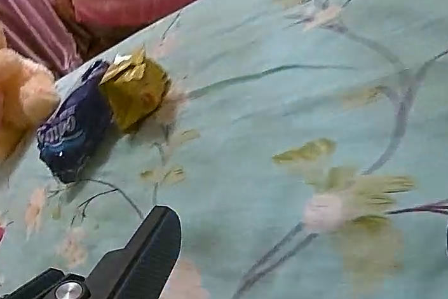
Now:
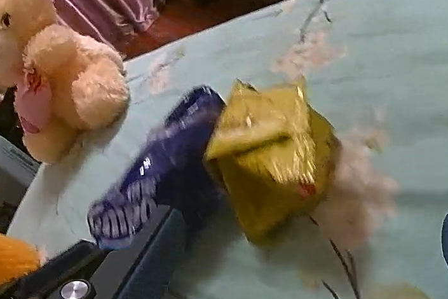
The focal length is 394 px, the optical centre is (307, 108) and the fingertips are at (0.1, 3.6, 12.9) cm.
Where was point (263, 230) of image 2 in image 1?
[129, 124]
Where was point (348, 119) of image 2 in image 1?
[176, 69]
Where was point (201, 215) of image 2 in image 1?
[101, 132]
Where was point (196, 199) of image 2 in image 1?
[96, 120]
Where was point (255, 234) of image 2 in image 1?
[125, 128]
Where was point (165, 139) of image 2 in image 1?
[80, 87]
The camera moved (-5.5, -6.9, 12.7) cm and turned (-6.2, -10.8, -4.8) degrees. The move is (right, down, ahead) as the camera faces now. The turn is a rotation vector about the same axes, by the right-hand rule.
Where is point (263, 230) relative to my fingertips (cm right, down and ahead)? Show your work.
Match in image 1: (129, 124)
Lens distortion: large, but it mostly cancels out here
Corrected for the turn = (129, 124) rotated by (6.2, 10.8, 4.8) degrees = (213, 70)
Disparity in y = 70 - 230 = -160 px
Pixels from centre = 70 - 108 = -38 px
Depth = (focal length × move down - pixels from centre × move ahead) / disparity = (394 × (-6.9) - (-38) × 12.7) / (-160) = (-2718.6 - (-482.6)) / (-160) = -2236 / (-160) = 14.0 cm
Right of the camera ≈ -1.6 cm
Down from the camera ≈ 4.5 cm
From the fingertips = (right, down, depth) - fingertips = (-1.6, 4.5, 14.0) - (0.1, 3.6, 12.9) = (-1.7, 0.9, 1.1) cm
Between the fingers? maybe
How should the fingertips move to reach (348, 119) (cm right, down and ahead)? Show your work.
Match in image 1: (176, 69)
Lens distortion: small
Corrected for the turn = (176, 69) rotated by (6.2, 10.8, 4.8) degrees = (258, 20)
Disparity in y = 20 - 119 = -99 px
Pixels from centre = 20 - 108 = -88 px
Depth = (focal length × move down - pixels from centre × move ahead) / disparity = (394 × (-6.9) - (-88) × 12.7) / (-99) = (-2718.6 - (-1117.6)) / (-99) = -1601 / (-99) = 16.2 cm
Right of the camera = (x - centre x) × depth / focal length = (348 - 307) × 16.2 / 394 = 1.7 cm
Down from the camera = (y - centre y) × depth / focal length = (119 - 108) × 16.2 / 394 = 0.5 cm
From the fingertips = (right, down, depth) - fingertips = (1.7, 0.5, 16.2) - (0.1, 3.6, 12.9) = (1.6, -3.1, 3.3) cm
Between the fingers? no
